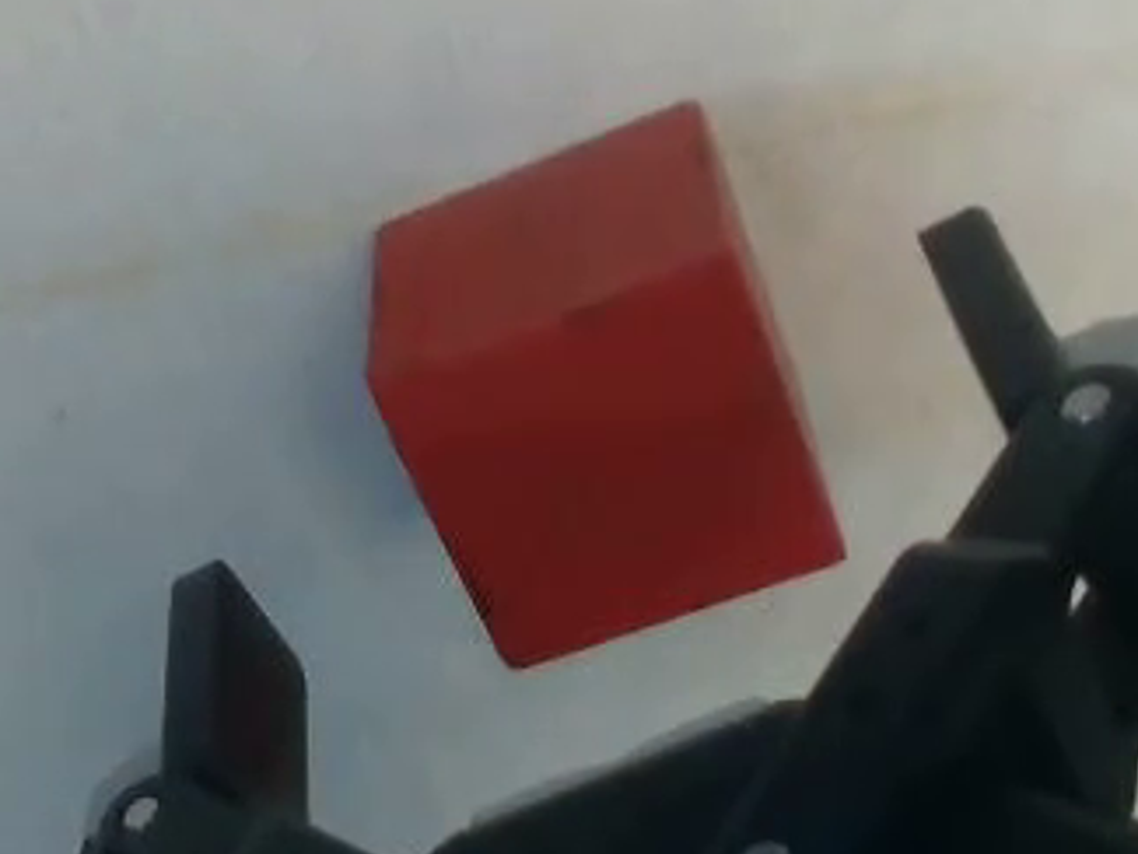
Relative to the camera, the red cube sits at a depth of 10.3 inches.
The span of the red cube from edge to edge is 1.9 inches.
